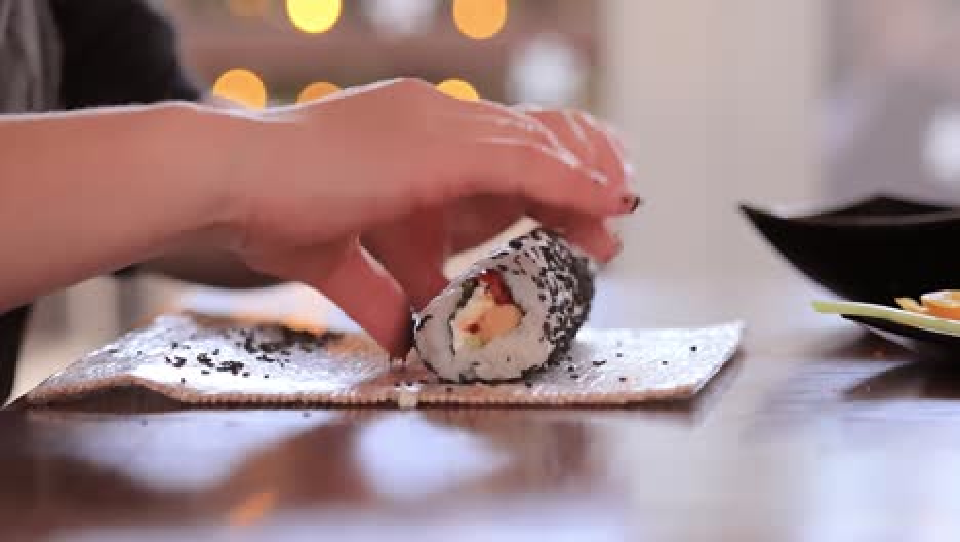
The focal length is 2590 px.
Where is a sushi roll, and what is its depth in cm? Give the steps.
Pixel: (507, 313)
Opposite edges: (425, 364), (589, 261)
Span in the image = sqrt((589 - 425)^2 + (364 - 261)^2) = 194 px
Physical span: about 7.5 cm
Distance = focal length * physical span / span in the image = 2590 * 7.5 / 194 = 100.1 cm
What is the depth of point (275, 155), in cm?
96.9
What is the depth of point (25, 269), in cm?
96.8
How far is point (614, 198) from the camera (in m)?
1.068
